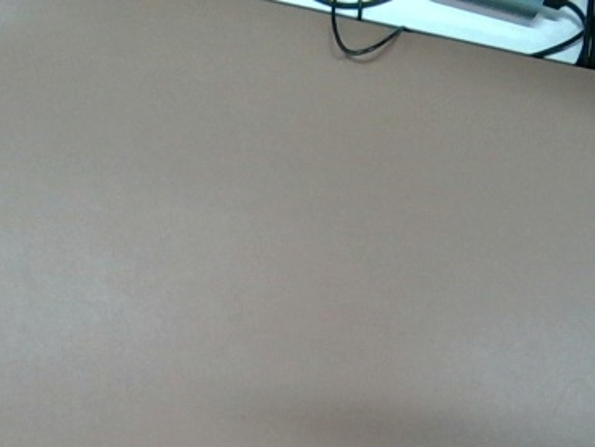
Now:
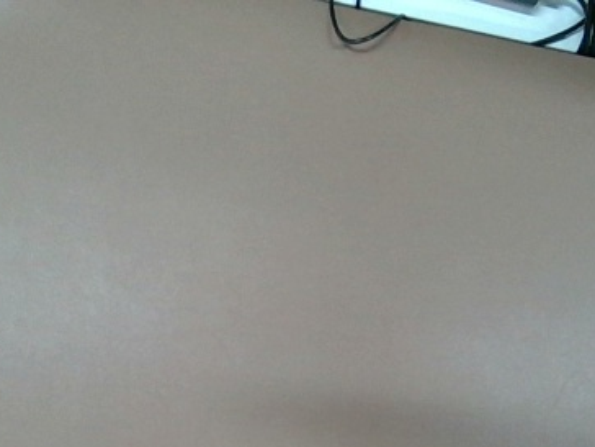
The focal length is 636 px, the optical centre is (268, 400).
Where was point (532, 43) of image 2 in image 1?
[531, 55]
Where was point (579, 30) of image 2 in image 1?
[578, 42]
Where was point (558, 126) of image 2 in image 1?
[557, 137]
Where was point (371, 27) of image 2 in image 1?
[373, 38]
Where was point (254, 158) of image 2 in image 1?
[256, 166]
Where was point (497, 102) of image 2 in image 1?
[497, 112]
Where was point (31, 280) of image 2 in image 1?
[35, 287]
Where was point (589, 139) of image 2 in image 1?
[588, 150]
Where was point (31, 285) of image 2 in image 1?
[35, 292]
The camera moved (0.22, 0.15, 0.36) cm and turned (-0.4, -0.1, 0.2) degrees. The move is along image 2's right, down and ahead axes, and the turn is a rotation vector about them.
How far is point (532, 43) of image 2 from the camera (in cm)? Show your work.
Same point in image 1: (531, 55)
Lens distortion: small
With the camera's turn undone = (531, 55) rotated by (0.4, 0.1, -0.2) degrees = (532, 48)
Shift in y = 48 - 43 = 5 px, too small to triangulate
Estimated depth ~ 54.7 cm
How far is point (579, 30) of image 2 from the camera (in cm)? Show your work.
Same point in image 1: (578, 42)
Lens distortion: small
With the camera's turn undone = (578, 42) rotated by (0.4, 0.1, -0.2) degrees = (579, 35)
Shift in y = 35 - 30 = 5 px, too small to triangulate
Estimated depth ~ 54.7 cm
